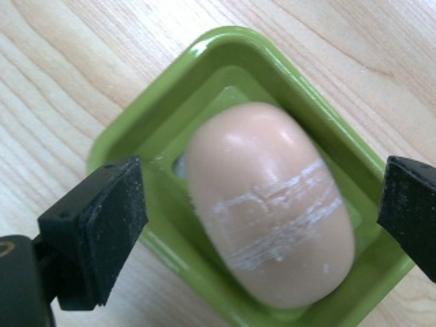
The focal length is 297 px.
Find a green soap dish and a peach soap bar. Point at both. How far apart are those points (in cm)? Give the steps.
Green soap dish: at (162, 116), depth ≈ 13.4 cm
Peach soap bar: at (267, 204), depth ≈ 11.5 cm
Difference across the image ≈ 5.9 cm
Depth difference = 13.4 - 11.5 = 1.9 cm
Distance = √(difference across the image² + depth difference²) = √(5.9² + 1.9²) = 6.2 cm
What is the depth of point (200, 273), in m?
0.12
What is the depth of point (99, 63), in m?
0.15
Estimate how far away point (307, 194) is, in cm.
11.7
